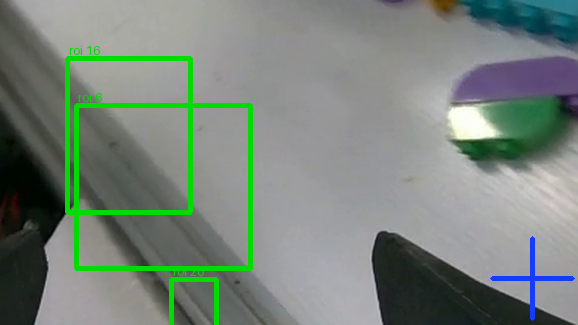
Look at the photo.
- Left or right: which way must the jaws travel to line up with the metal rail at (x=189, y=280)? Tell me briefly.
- My answer: left.
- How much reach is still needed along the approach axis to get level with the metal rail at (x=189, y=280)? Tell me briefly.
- 4.8 inches more.
